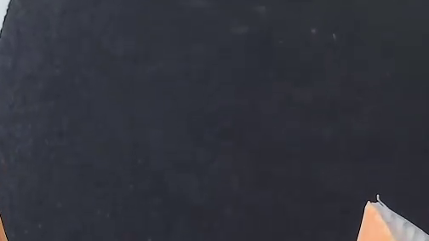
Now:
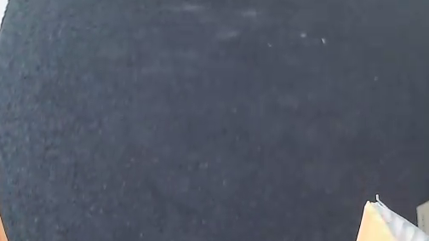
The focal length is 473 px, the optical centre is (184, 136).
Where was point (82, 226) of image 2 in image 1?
[88, 230]
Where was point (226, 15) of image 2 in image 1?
[235, 11]
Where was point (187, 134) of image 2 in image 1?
[196, 134]
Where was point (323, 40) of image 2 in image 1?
[334, 36]
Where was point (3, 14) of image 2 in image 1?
[6, 13]
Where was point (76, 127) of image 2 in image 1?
[80, 127]
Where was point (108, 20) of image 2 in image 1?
[113, 18]
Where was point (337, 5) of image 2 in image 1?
[347, 0]
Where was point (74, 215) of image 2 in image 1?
[79, 218]
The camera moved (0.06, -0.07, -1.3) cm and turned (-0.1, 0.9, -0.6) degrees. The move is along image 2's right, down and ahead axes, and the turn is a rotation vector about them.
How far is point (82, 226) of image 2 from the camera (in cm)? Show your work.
Same point in image 1: (88, 230)
Lens distortion: small
Without the rotation = (88, 230) rotated by (0.1, -0.9, 0.6) degrees = (79, 228)
Parallax in x = 79 - 82 = -3 px, too small to triangulate
Estimated depth: about 34.9 cm
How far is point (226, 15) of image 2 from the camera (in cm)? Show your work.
Same point in image 1: (235, 11)
Lens distortion: too large to triangulate
Estimated depth: about 42.2 cm
